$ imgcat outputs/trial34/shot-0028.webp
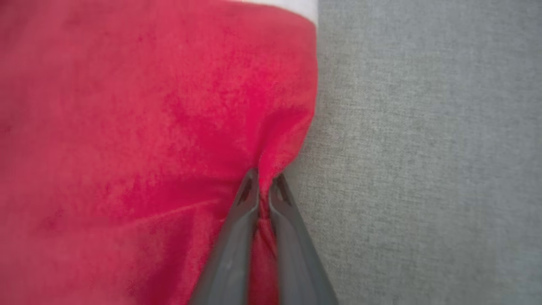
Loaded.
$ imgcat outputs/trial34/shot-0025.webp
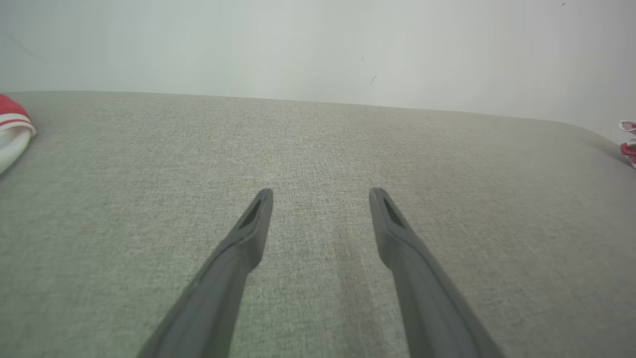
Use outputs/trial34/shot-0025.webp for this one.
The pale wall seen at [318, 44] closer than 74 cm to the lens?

Yes.

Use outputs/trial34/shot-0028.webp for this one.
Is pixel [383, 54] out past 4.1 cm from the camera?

Yes.

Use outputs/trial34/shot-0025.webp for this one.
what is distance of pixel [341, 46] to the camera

The estimated depth of pixel [341, 46] from the camera is 43.2 cm.

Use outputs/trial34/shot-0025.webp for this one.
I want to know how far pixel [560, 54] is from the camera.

The camera depth at pixel [560, 54] is 51.6 cm.

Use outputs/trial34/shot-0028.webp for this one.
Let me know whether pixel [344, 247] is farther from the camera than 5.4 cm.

Yes.

